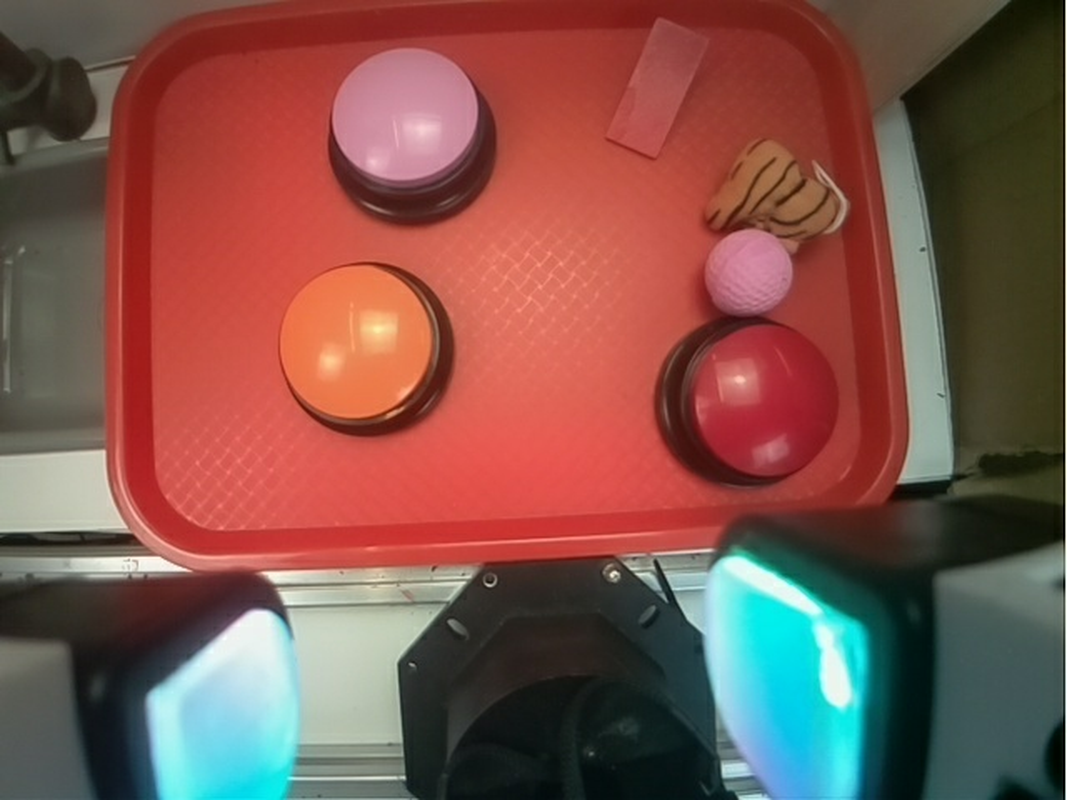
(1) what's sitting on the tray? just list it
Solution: three domed buttons, a dimpled ball, a striped fabric piece, a clear flat rectangle
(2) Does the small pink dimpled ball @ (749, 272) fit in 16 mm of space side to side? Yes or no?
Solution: no
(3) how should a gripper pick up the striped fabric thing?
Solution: pinch it gently around the middle
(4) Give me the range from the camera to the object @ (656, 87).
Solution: 284 mm
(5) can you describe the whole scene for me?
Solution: a red tray holds three domed buttons in pink, orange and red, plus a pink dimpled ball, a tan fabric piece with dark stripes and a see-through rectangular strip. two gripper fingers with glowing bluish pads reach in from the bottom corners, and a black mechanical base sits between them below the tray.
